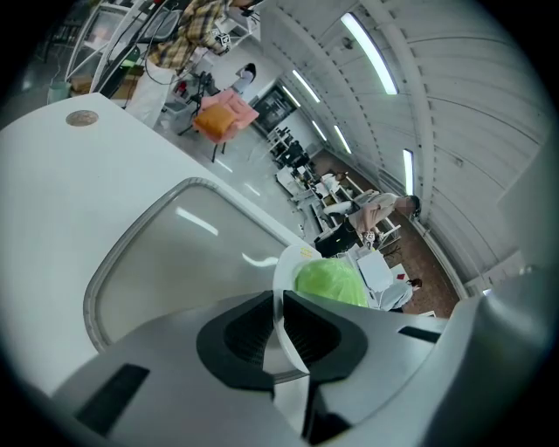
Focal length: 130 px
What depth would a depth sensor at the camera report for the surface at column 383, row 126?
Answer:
2.09 m.
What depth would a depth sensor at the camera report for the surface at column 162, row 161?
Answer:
0.16 m.
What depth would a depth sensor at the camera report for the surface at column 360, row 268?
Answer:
1.18 m.
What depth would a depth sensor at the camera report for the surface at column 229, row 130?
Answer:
1.35 m.
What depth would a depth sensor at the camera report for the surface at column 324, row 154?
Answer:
5.26 m.
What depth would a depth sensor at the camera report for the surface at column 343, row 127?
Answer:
3.96 m.
